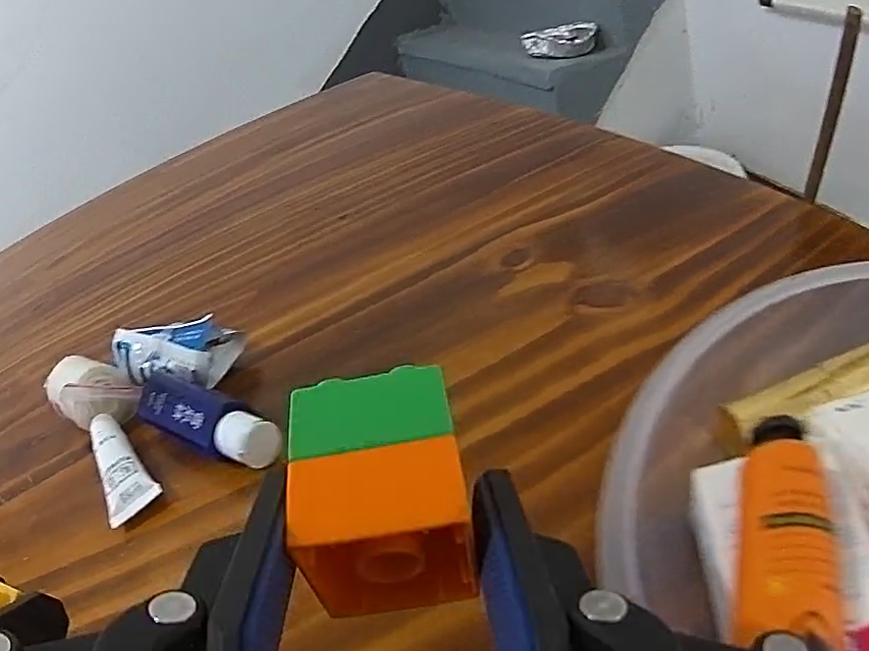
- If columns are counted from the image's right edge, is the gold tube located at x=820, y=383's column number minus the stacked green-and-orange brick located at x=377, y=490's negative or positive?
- Negative
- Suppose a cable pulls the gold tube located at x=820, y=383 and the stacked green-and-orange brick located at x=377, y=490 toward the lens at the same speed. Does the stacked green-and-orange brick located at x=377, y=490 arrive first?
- Yes
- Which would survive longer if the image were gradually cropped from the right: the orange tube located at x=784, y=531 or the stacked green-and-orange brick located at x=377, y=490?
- The stacked green-and-orange brick
